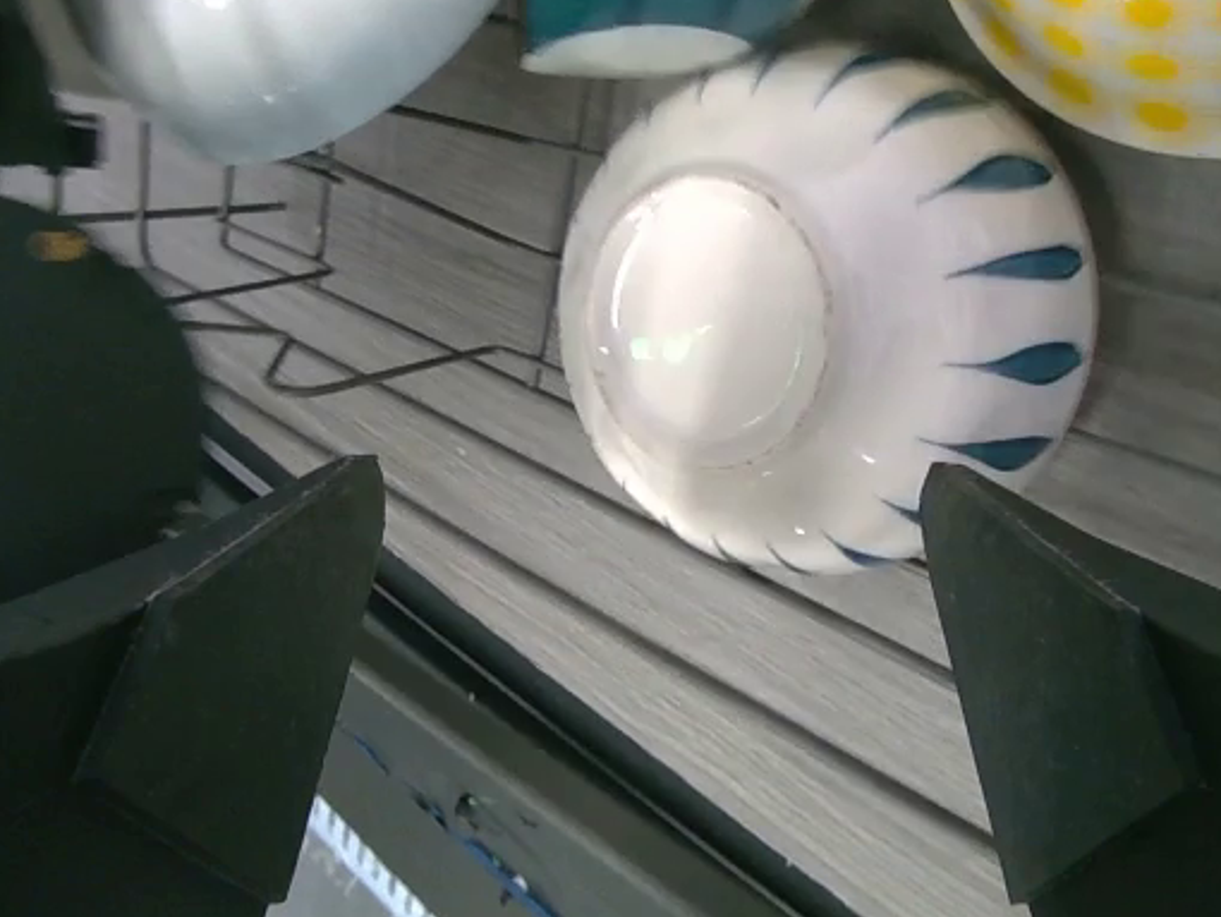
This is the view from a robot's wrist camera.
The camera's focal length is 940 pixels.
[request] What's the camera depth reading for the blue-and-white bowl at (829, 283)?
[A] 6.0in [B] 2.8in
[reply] A
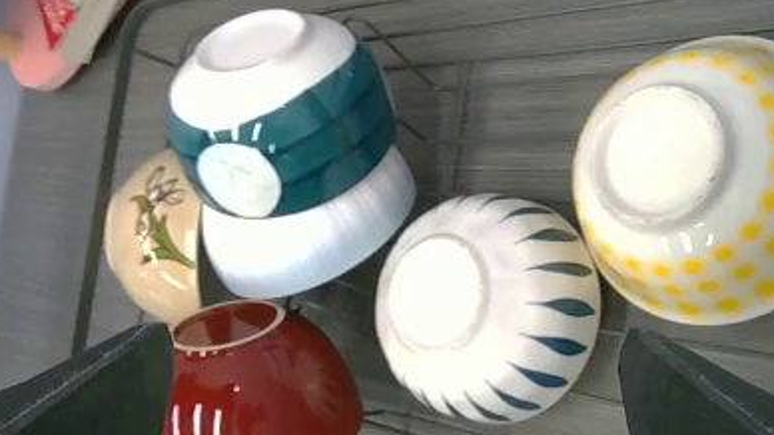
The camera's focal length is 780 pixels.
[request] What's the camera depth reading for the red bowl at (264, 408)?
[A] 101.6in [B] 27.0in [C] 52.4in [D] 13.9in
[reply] D
